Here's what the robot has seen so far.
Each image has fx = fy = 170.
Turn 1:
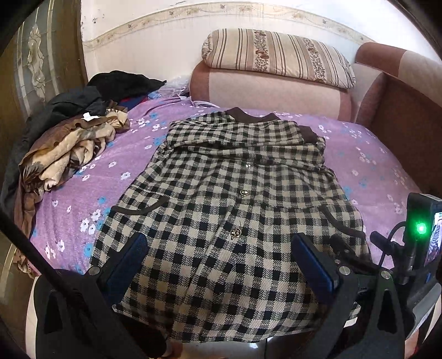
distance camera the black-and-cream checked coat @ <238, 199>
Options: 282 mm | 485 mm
282 mm
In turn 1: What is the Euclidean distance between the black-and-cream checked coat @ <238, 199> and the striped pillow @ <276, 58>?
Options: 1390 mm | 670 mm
670 mm
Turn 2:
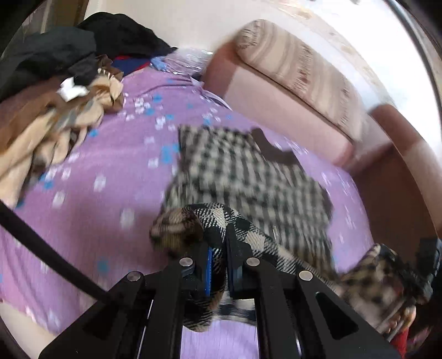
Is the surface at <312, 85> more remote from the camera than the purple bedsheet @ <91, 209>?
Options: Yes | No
Yes
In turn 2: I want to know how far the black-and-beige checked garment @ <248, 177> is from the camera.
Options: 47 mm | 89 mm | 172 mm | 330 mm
330 mm
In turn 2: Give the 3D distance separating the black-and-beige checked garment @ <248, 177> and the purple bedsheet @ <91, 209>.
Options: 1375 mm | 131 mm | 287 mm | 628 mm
287 mm
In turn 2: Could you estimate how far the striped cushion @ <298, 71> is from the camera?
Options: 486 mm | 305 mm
486 mm
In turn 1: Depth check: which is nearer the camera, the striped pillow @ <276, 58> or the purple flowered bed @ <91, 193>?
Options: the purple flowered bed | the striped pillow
the purple flowered bed
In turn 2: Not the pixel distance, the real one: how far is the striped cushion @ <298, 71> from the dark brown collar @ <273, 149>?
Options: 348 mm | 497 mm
348 mm
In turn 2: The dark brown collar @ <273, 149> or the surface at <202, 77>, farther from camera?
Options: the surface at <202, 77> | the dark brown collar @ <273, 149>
the surface at <202, 77>
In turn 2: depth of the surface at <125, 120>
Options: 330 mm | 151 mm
330 mm
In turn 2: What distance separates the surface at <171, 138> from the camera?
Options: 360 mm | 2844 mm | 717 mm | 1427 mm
360 mm
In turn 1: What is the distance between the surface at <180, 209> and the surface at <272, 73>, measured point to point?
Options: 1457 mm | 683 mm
683 mm
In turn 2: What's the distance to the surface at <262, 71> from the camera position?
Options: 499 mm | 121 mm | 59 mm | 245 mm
499 mm
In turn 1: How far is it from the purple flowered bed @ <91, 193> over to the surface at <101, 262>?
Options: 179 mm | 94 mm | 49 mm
179 mm
